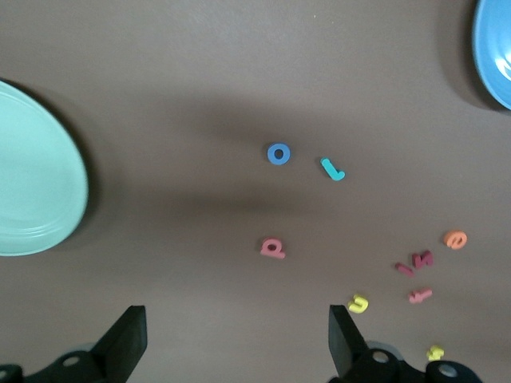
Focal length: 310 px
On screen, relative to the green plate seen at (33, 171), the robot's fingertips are lower.
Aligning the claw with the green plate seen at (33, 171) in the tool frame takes 9.2 inches to the left and 2.8 inches up.
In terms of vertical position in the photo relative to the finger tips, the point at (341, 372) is further down.
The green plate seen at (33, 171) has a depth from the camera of 13.1 inches.
